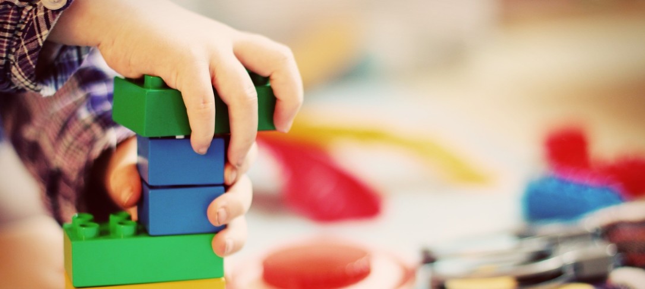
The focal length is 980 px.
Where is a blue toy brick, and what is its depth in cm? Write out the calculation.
Location: (564, 198)
Endpoints: (522, 201), (621, 197)
Size in pixels = sqrt((621 - 522)^2 + (201 - 197)^2) = 99 px
Physical size ≈ 6.2 cm
Depth = focal length * physical size / size in pixels = 980 * 6.2 / 99 = 61.4 cm
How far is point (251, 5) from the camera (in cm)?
85.7
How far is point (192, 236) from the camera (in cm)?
41.3
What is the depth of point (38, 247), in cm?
52.2
